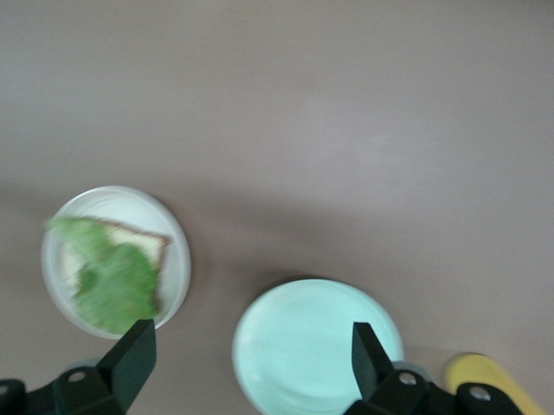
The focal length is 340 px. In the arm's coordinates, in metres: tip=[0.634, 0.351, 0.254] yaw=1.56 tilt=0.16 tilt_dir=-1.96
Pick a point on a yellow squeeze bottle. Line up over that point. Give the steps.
Yellow squeeze bottle: at (484, 376)
Going straight down, the gripper lands at: (298, 244)
Error right in the image ≈ 0.206 m
Error up in the image ≈ -0.140 m
Image right, in the arm's axes = (cos(yaw), sin(yaw)) = (cos(1.56), sin(1.56)) = (0.011, 1.000)
Image up, in the arm's axes = (-sin(yaw), cos(yaw)) = (-1.000, 0.011)
Move = error right × image right + error up × image up = 0.206 × (0.011, 1.000) + (-0.140) × (-1.000, 0.011) = (0.142, 0.204) m
Goal = tip + move = (0.634, 0.351) + (0.142, 0.204) = (0.776, 0.555) m
Length of the move = √(0.142² + 0.204²) = 0.249 m
Lined up to begin with (within 0.02 m)? 0.249 ≥ 0.02, so no
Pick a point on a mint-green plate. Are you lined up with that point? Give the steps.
Mint-green plate: at (316, 345)
Going straight down, the gripper lands at: (298, 244)
Error right in the image ≈ 0.021 m
Error up in the image ≈ -0.129 m
Image right, in the arm's axes = (cos(yaw), sin(yaw)) = (cos(1.56), sin(1.56)) = (0.011, 1.000)
Image up, in the arm's axes = (-sin(yaw), cos(yaw)) = (-1.000, 0.011)
Move = error right × image right + error up × image up = 0.021 × (0.011, 1.000) + (-0.129) × (-1.000, 0.011) = (0.129, 0.020) m
Goal = tip + move = (0.634, 0.351) + (0.129, 0.020) = (0.763, 0.371) m
Length of the move = √(0.129² + 0.020²) = 0.131 m
Lined up (within 0.02 m)? 0.131 ≥ 0.02, so no
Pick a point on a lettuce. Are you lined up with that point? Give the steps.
Lettuce: at (108, 278)
Going straight down, the gripper lands at: (298, 244)
Error right in the image ≈ -0.237 m
Error up in the image ≈ -0.040 m
Image right, in the arm's axes = (cos(yaw), sin(yaw)) = (cos(1.56), sin(1.56)) = (0.011, 1.000)
Image up, in the arm's axes = (-sin(yaw), cos(yaw)) = (-1.000, 0.011)
Move = error right × image right + error up × image up = -0.237 × (0.011, 1.000) + (-0.040) × (-1.000, 0.011) = (0.037, -0.237) m
Goal = tip + move = (0.634, 0.351) + (0.037, -0.237) = (0.671, 0.114) m
Length of the move = √(0.037² + (-0.237)²) = 0.240 m
Lined up (within 0.02 m)? 0.240 ≥ 0.02, so no
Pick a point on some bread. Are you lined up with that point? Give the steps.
Bread: at (157, 245)
Going straight down, the gripper lands at: (298, 244)
Error right in the image ≈ -0.178 m
Error up in the image ≈ 0.000 m
Image right, in the arm's axes = (cos(yaw), sin(yaw)) = (cos(1.56), sin(1.56)) = (0.011, 1.000)
Image up, in the arm's axes = (-sin(yaw), cos(yaw)) = (-1.000, 0.011)
Move = error right × image right + error up × image up = -0.178 × (0.011, 1.000) + 0.000 × (-1.000, 0.011) = (-0.002, -0.178) m
Goal = tip + move = (0.634, 0.351) + (-0.002, -0.178) = (0.632, 0.173) m
Length of the move = √((-0.002)² + (-0.178)²) = 0.178 m
Lined up (within 0.02 m)? 0.178 ≥ 0.02, so no
